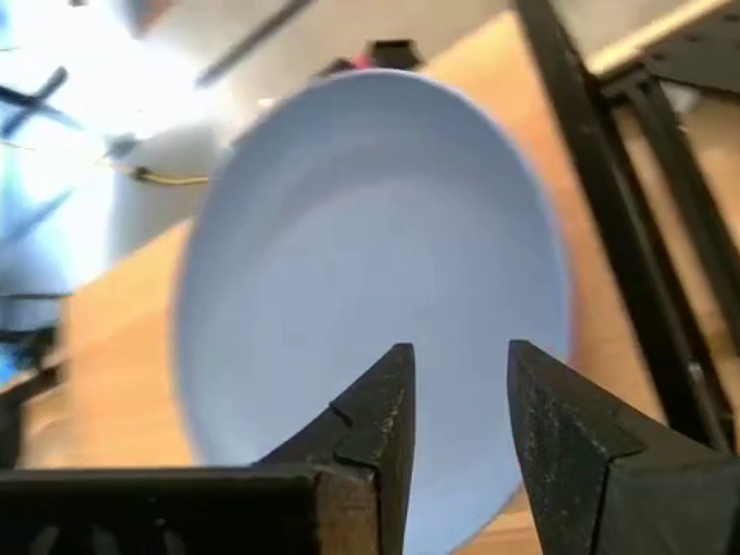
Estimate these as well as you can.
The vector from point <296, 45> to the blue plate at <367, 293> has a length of 178.4 cm.
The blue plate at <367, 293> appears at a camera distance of 22.8 cm.
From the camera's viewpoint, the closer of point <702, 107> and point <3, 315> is point <702, 107>.
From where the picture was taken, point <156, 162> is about 221.9 cm away.
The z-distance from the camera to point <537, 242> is 16.9 cm.
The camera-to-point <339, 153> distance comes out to 23.1 cm.
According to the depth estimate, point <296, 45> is 178.9 cm from the camera.
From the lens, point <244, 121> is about 189.9 cm away.
